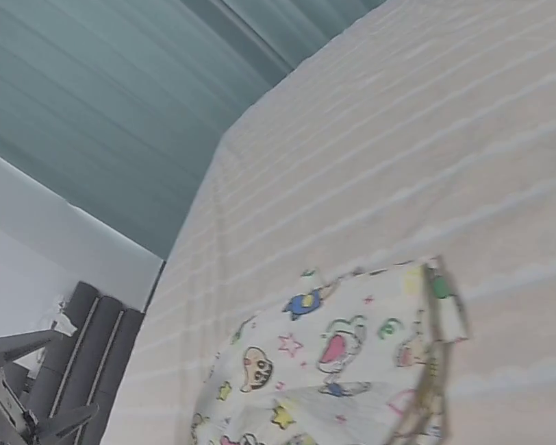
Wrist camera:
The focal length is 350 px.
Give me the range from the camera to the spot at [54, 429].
About 0.360 m.

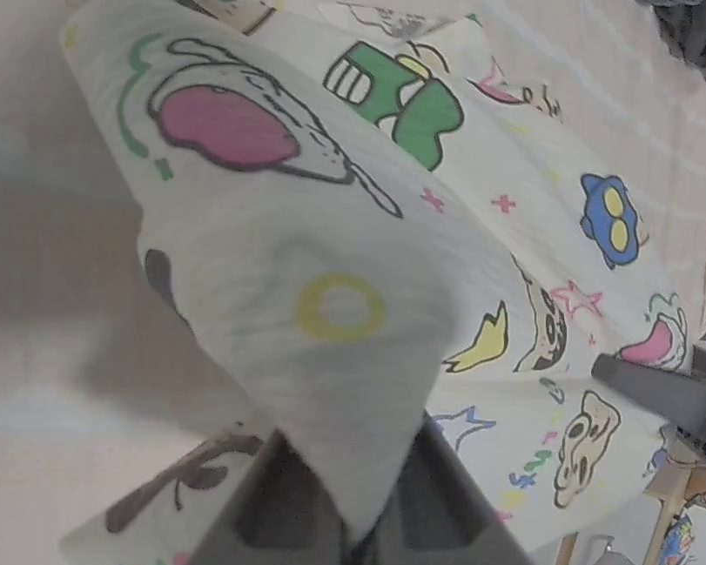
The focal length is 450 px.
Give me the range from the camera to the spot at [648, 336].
About 0.187 m.

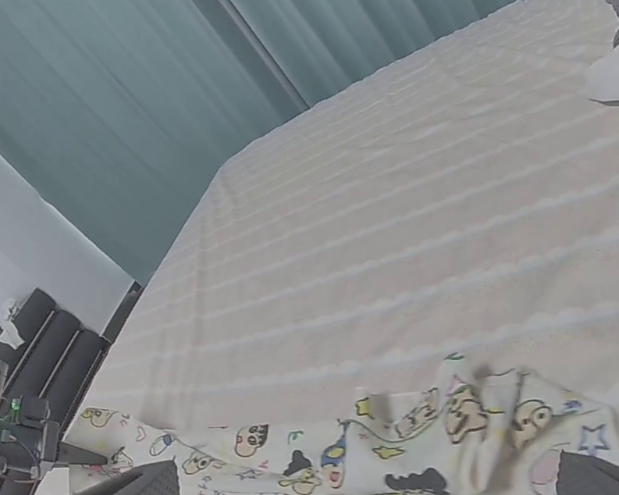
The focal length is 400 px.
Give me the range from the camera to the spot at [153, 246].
About 2.399 m.

